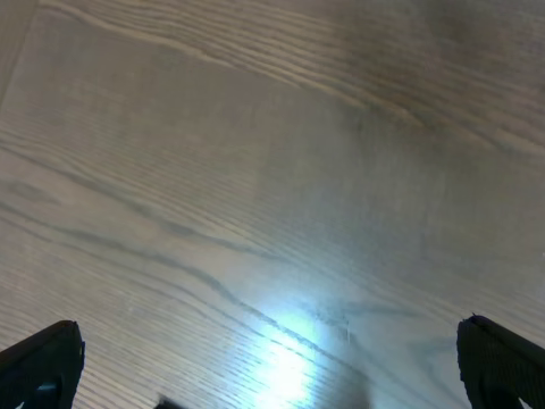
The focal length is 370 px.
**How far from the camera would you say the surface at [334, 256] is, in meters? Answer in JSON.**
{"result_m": 0.393}

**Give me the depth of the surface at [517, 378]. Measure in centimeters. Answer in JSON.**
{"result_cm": 7.0}

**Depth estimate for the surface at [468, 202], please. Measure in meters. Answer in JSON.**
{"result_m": 0.367}

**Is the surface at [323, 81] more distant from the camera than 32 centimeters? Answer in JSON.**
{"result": true}

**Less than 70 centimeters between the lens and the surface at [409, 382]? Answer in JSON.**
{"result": true}

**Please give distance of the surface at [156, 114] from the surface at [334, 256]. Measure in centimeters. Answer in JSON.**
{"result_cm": 26.9}

